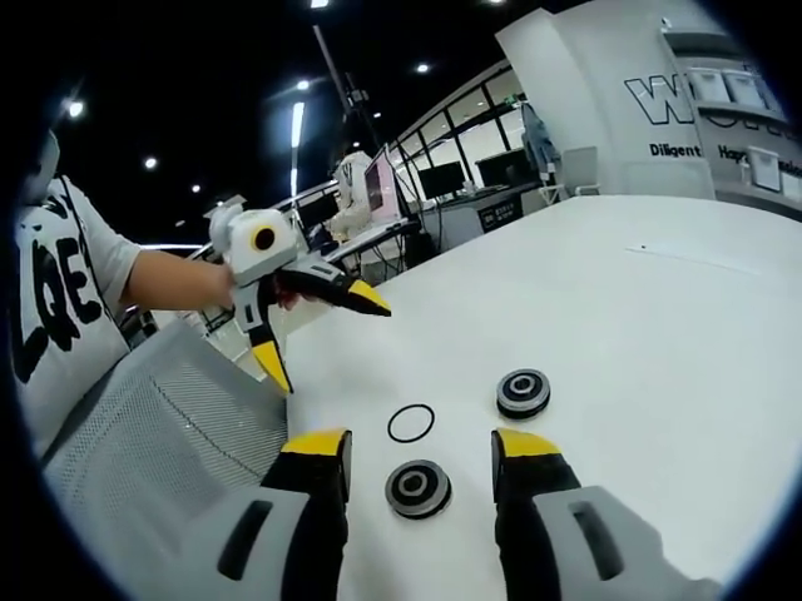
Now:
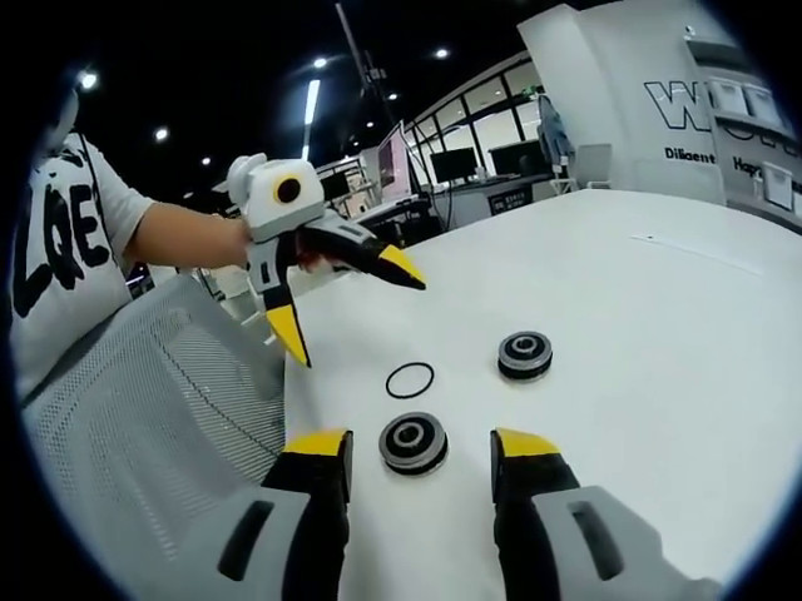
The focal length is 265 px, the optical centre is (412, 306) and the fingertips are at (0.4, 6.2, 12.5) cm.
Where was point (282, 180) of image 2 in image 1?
[258, 230]
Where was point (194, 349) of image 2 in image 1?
[198, 398]
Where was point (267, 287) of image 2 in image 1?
[251, 326]
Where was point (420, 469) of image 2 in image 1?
[426, 514]
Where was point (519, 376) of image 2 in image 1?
[518, 416]
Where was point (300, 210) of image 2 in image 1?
[276, 255]
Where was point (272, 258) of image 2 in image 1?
[254, 300]
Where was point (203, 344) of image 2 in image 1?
[206, 392]
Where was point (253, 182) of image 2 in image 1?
[233, 232]
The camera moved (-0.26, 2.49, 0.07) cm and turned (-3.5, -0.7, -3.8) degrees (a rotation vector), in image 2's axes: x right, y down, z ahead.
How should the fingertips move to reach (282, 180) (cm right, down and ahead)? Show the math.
Match in image 1: (258, 230)
Lens distortion: too large to triangulate
Estimated depth ~ 18.1 cm
Right of the camera ~ -10.7 cm
Down from the camera ~ -10.4 cm
Offset = (right, down, depth) - fingertips = (-10.7, -10.4, 18.1) - (0.4, 6.2, 12.5) = (-11.1, -16.6, 5.6) cm
Between the fingers? no
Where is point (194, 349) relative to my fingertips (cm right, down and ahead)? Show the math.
Match in image 1: (198, 398)
Lens distortion: too large to triangulate
Estimated depth ~ 21.3 cm
Right of the camera ~ -23.8 cm
Down from the camera ~ 4.7 cm
Offset = (right, down, depth) - fingertips = (-23.8, 4.7, 21.3) - (0.4, 6.2, 12.5) = (-24.2, -1.5, 8.8) cm
Between the fingers? no
